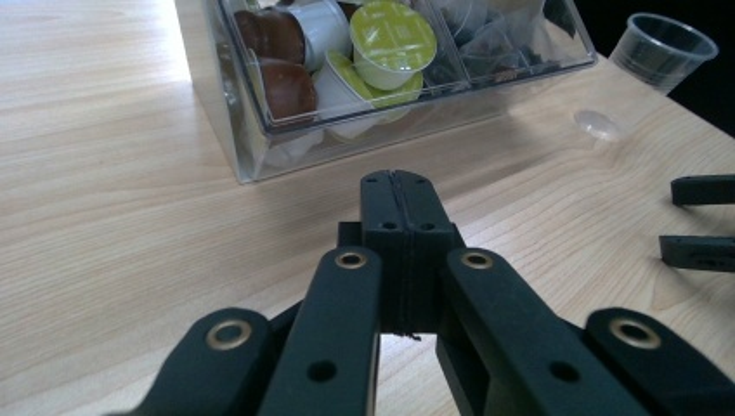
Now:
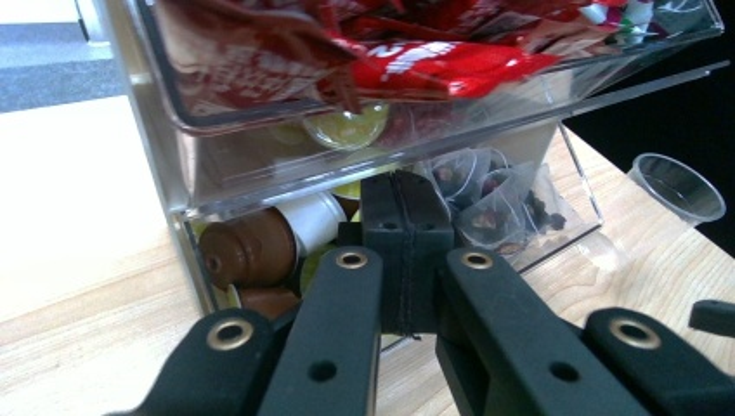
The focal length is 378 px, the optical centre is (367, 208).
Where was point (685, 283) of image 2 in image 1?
[685, 155]
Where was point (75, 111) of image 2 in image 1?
[111, 2]
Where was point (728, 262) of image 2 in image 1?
[732, 144]
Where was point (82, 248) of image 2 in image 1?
[121, 93]
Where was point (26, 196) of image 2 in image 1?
[73, 56]
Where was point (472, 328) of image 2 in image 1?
on the gripper
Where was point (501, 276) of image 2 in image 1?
on the gripper
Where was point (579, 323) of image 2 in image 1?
[576, 174]
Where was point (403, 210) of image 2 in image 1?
on the gripper
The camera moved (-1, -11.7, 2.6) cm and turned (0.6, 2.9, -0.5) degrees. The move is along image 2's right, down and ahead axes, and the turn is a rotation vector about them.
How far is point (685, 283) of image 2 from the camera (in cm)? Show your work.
Same point in image 1: (685, 155)
Lens distortion: small
Without the rotation = (685, 155) rotated by (-0.6, -2.9, 0.5) degrees = (654, 164)
Parallax in y = 164 - 283 = -119 px
Pixels from centre = 164 - 208 = -44 px
Depth = (focal length * move down - pixels from centre * move ahead) / parallax = (378 * (-11.7) - (-44) * 2.6) / (-119) = (-4422.6 - (-114.4)) / (-119) = -4308.2 / (-119) = 36.2 cm
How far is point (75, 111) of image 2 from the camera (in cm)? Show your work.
Same point in image 1: (111, 2)
Lens distortion: small
Without the rotation = (111, 2) rotated by (-0.6, -2.9, 0.5) degrees = (86, -3)
Parallax in y = -3 - 111 = -114 px
Pixels from centre = -3 - 208 = -211 px
Depth = (focal length * move down - pixels from centre * move ahead) / parallax = (378 * (-11.7) - (-211) * 2.6) / (-114) = (-4422.6 - (-548.6)) / (-114) = -3874 / (-114) = 34.0 cm
